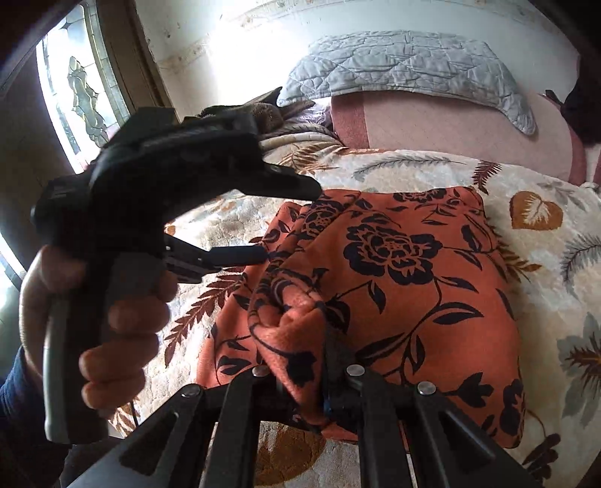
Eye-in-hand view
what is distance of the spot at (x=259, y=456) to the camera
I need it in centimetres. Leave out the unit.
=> 13.5
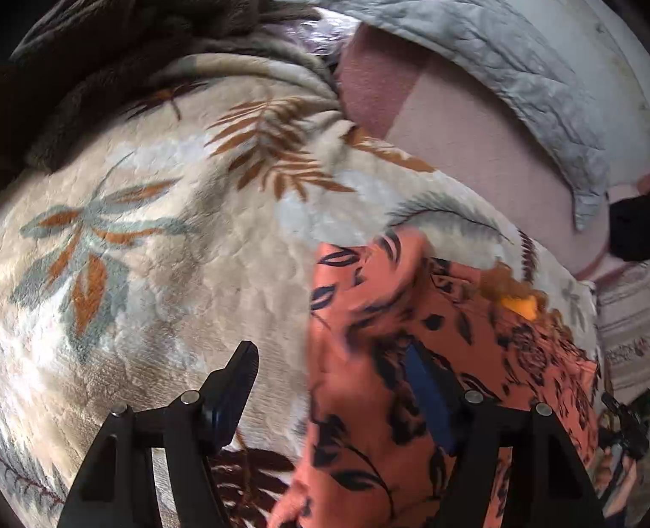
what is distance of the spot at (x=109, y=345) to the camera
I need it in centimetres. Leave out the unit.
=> 9.9
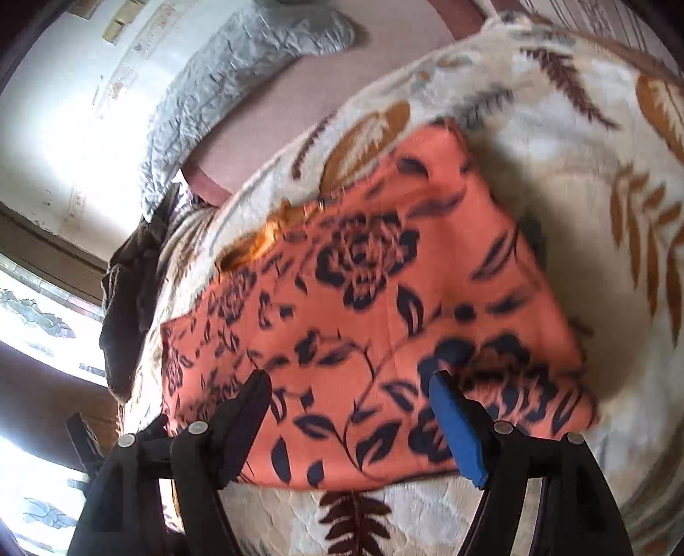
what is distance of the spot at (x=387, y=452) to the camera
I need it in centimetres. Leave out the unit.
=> 11.6
